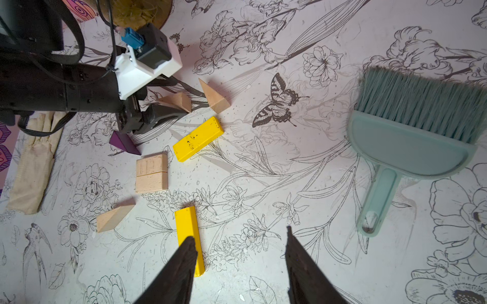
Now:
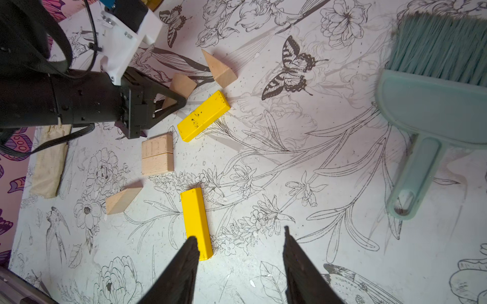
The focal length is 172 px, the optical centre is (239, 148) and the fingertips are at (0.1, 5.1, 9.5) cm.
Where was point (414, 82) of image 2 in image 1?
[375, 122]
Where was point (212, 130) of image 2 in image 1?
[206, 151]
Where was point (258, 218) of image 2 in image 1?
[248, 235]
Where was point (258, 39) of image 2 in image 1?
[249, 73]
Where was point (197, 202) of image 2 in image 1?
[191, 219]
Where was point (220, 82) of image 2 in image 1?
[215, 108]
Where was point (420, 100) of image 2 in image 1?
[381, 137]
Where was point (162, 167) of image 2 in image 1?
[157, 185]
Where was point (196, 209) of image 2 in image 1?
[190, 226]
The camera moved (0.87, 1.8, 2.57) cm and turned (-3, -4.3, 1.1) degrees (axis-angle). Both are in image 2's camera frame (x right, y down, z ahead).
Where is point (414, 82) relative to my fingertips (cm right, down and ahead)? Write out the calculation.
Match in image 1: (375, 122)
Lens distortion: small, but non-square pixels can throw off triangulation
Depth by eye ≈ 17.5 cm
Right of the camera ≈ 17.9 cm
Down from the camera ≈ -6.3 cm
From the fingertips = (right, down, depth) − fingertips = (17.9, -6.3, 17.5) − (0.1, 5.1, 9.5) = (17.8, -11.4, 8.0) cm
Between the fingers? no
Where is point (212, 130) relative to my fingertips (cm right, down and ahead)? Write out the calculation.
Match in image 1: (206, 151)
Lens distortion: small, but non-square pixels can throw off triangulation
Depth by eye ≈ 27.3 cm
Right of the camera = (x − centre x) × depth / focal length = (212 − 239) × 27.3 / 172 = -4.3 cm
Down from the camera = (y − centre y) × depth / focal length = (130 − 148) × 27.3 / 172 = -2.9 cm
From the fingertips = (right, down, depth) − fingertips = (-4.3, -2.9, 27.3) − (0.1, 5.1, 9.5) = (-4.4, -8.0, 17.8) cm
Between the fingers? no
